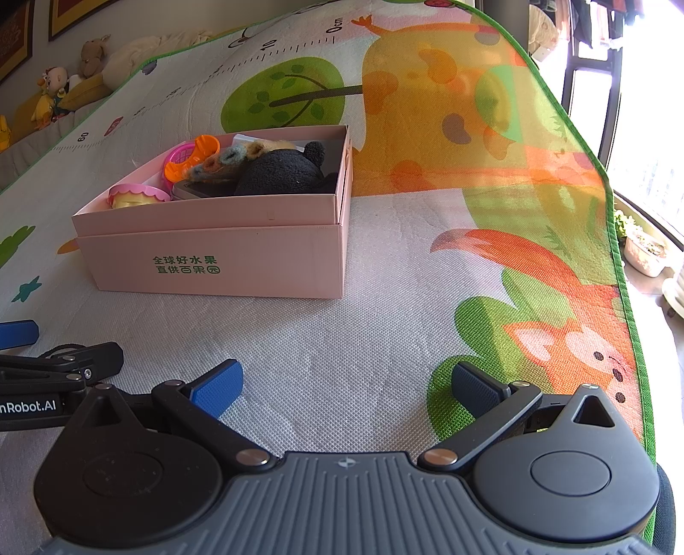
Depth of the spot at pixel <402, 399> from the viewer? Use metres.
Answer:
0.145 m
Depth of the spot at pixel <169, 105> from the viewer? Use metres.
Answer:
0.382 m
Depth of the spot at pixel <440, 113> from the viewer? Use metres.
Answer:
0.318 m
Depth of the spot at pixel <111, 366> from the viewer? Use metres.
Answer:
0.139 m
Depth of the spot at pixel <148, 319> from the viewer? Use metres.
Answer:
0.181 m
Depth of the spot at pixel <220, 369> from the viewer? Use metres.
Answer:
0.118 m
